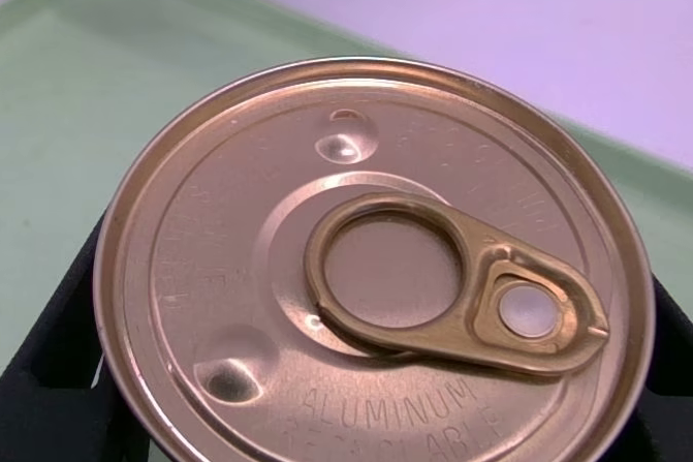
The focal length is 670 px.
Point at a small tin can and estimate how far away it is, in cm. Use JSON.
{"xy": [374, 283], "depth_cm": 8.2}
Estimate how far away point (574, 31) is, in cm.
26.1
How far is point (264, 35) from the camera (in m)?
0.25
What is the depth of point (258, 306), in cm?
8.1
